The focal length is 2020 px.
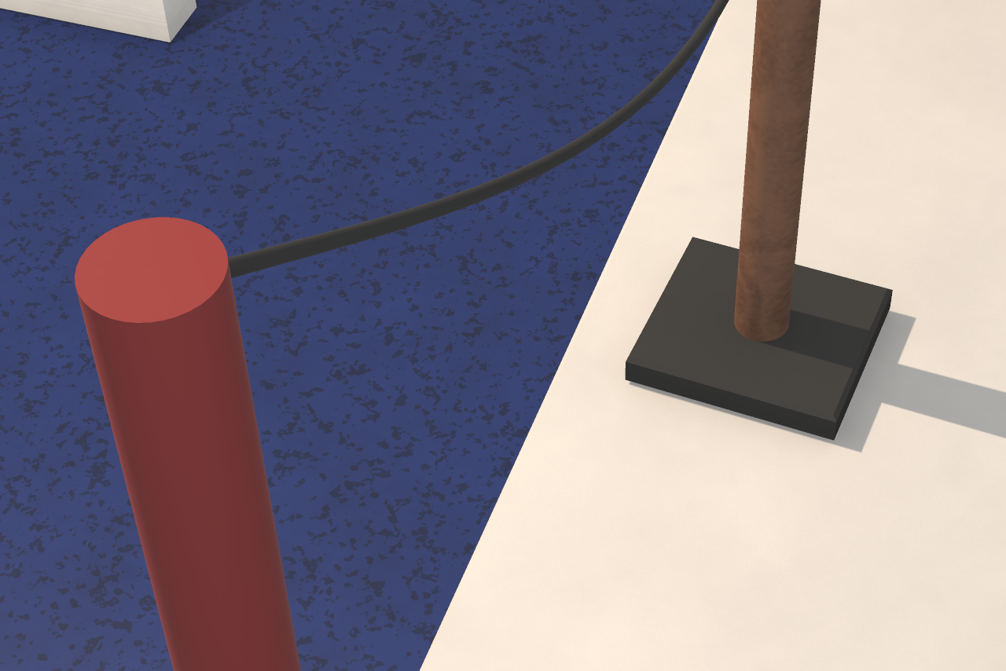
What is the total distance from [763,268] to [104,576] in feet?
3.083

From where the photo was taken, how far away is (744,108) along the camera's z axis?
97.2 centimetres

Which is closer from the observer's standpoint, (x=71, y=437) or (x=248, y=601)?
(x=248, y=601)

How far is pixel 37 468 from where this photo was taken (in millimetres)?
1703

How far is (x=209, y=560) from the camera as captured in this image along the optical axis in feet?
1.213

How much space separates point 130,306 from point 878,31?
29.24 inches

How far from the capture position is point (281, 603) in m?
0.394

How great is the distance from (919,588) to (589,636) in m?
0.128

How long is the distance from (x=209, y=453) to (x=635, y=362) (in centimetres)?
49.9

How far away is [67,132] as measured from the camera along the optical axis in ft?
6.606

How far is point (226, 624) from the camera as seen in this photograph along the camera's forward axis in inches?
15.11

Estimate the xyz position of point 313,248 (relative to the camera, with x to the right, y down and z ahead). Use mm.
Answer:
(-36, -17, 389)

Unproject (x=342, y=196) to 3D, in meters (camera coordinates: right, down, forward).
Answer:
(-0.154, -0.134, 1.933)

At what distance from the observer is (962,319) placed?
0.868m

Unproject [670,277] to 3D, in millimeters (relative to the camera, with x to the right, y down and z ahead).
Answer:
(73, -25, 873)

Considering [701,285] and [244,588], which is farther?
[701,285]

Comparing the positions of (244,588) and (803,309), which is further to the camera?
(803,309)

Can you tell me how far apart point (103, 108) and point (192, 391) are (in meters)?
1.752

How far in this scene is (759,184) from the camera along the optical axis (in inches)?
30.80

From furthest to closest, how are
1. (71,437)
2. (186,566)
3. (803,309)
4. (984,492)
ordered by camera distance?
(71,437) → (803,309) → (984,492) → (186,566)

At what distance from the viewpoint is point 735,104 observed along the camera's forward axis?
0.974 m

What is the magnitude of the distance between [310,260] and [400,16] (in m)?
0.378

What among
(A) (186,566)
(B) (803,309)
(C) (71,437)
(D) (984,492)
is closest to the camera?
(A) (186,566)
